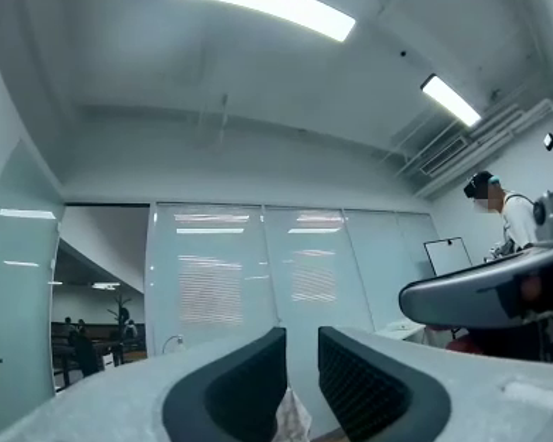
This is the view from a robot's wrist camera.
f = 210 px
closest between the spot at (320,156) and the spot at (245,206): the spot at (245,206)
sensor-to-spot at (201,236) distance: 6.3 feet
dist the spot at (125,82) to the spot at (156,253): 5.5 feet
